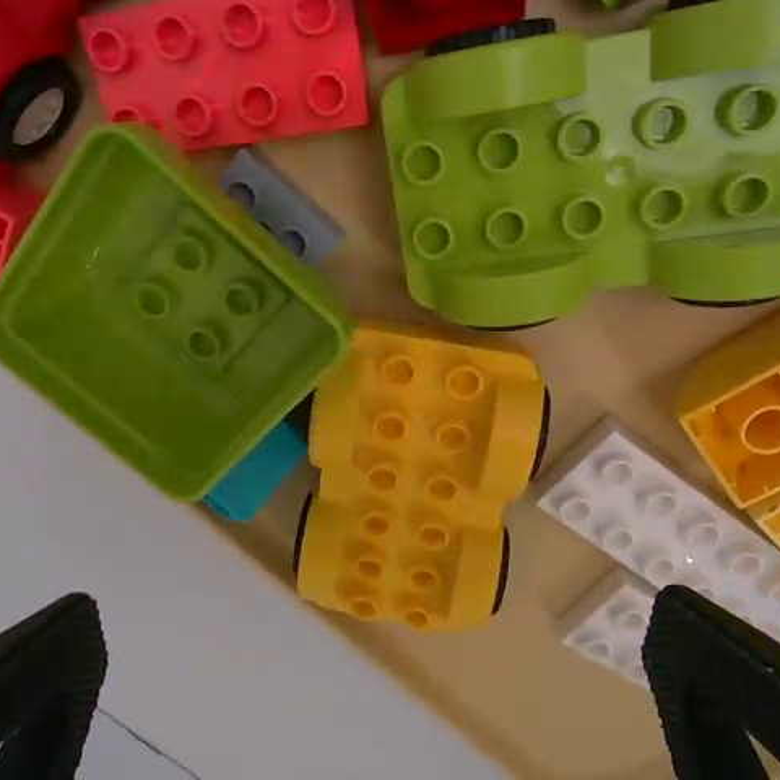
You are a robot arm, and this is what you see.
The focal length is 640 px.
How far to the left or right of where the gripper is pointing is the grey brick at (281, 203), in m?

Maybe 0.024 meters left.

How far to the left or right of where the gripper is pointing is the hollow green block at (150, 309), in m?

Maybe 0.055 meters left.

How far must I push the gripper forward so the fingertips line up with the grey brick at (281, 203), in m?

That'd be 0.096 meters.

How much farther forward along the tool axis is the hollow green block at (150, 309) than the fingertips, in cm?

Roughly 7.9 centimeters ahead of the tips.

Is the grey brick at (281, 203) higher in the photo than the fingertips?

Yes.

